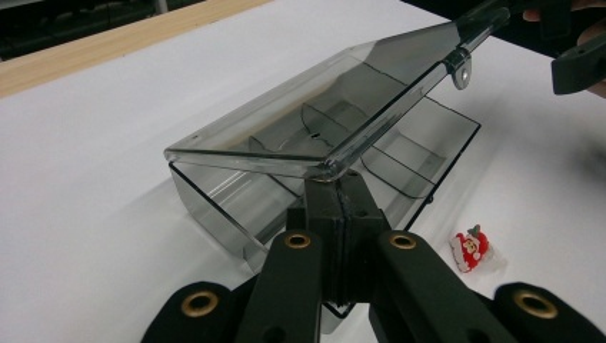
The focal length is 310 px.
true width of the small red-and-white Santa charm (inches): 1.0
